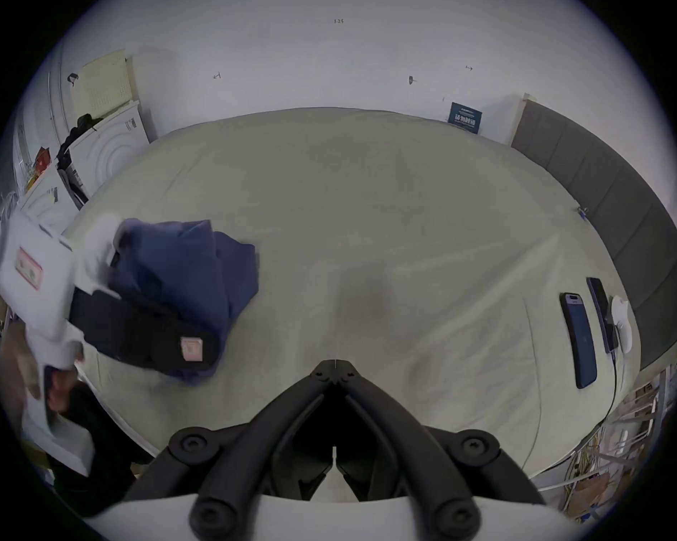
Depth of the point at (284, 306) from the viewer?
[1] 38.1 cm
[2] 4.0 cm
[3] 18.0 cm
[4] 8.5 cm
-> [3] 18.0 cm
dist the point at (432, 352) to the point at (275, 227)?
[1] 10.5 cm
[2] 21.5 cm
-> [2] 21.5 cm
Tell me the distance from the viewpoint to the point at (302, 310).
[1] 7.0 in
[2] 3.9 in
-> [1] 7.0 in
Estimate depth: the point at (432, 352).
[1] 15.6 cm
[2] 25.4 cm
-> [1] 15.6 cm
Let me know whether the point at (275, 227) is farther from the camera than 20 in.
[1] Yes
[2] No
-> [2] No
